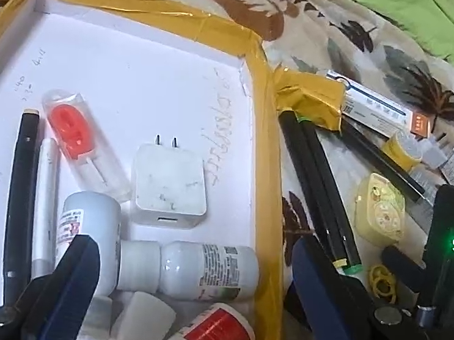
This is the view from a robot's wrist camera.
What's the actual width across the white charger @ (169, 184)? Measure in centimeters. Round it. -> About 5 centimeters across.
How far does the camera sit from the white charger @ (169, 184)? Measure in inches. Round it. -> Around 9 inches.
